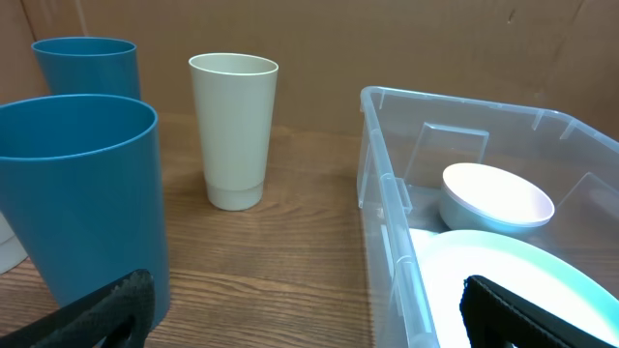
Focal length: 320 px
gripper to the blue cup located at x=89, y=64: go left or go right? Left
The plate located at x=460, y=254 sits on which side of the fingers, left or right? Right
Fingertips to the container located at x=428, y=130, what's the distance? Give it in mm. 380 mm
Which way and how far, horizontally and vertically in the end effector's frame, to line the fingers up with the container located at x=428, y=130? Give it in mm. 161 mm right / 62 mm down
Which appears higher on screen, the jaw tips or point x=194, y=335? The jaw tips
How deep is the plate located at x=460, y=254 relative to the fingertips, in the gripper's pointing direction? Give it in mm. 180 mm
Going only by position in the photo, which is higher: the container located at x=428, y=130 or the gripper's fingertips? The container located at x=428, y=130
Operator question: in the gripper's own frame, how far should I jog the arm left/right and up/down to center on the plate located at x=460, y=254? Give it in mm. 154 mm right / 141 mm down
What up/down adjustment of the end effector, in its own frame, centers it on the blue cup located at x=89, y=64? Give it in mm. 37 mm up
